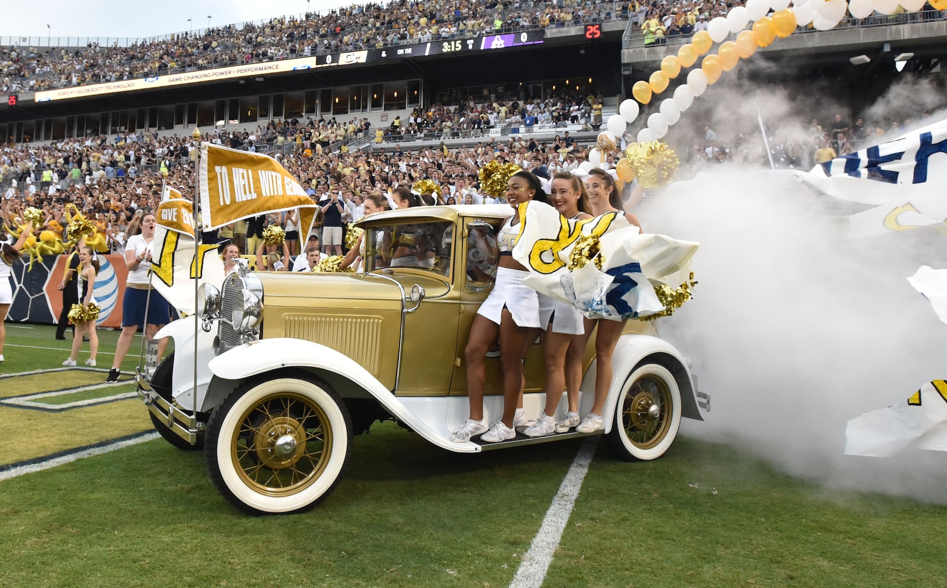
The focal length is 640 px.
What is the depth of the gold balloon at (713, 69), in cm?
662.9
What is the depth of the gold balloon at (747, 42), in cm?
651.6
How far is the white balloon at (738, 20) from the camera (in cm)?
671.5
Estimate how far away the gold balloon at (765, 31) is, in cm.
627.0
